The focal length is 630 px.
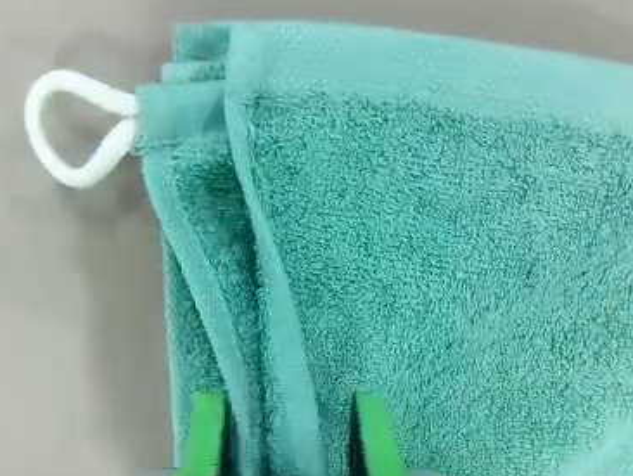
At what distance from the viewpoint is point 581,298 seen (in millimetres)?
162

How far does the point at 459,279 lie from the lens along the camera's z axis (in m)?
0.156

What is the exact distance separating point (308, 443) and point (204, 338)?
3.5 centimetres

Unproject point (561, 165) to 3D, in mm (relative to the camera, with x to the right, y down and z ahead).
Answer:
(62, -19, 151)

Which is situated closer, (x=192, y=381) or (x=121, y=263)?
(x=192, y=381)

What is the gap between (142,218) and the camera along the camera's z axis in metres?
0.174

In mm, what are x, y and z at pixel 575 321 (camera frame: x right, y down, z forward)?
(72, 22, 163)

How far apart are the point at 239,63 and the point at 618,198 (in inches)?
4.07

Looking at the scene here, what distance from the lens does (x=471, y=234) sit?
15.4 cm

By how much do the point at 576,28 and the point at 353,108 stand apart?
0.092m

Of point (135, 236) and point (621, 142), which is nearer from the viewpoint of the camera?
point (621, 142)

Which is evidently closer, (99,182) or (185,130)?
(185,130)

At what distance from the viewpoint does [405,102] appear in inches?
5.66

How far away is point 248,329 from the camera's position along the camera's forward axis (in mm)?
142

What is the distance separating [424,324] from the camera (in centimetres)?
15.7

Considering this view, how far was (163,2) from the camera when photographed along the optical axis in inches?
6.31

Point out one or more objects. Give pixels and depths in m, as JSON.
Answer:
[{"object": "green towel", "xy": [445, 296], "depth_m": 0.156}]

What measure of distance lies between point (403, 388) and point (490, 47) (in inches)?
3.47
